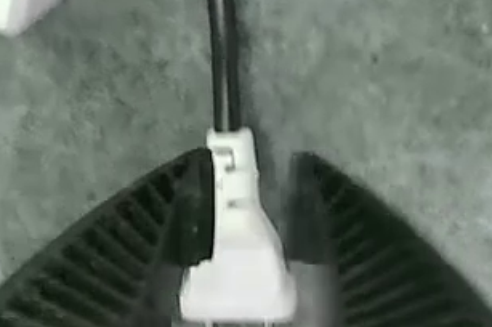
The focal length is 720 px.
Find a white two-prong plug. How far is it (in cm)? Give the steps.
Pixel: (246, 284)
Edge pixels: (237, 130), (237, 322)
Span in pixels = 322 - 130 = 192 px
Actual span ≈ 3.9 cm
Distance from the camera = focal length · actual span / span in pixels = 720 · 3.9 / 192 = 14.6 cm
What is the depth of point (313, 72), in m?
0.151
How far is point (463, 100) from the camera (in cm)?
14.9
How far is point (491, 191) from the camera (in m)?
0.153
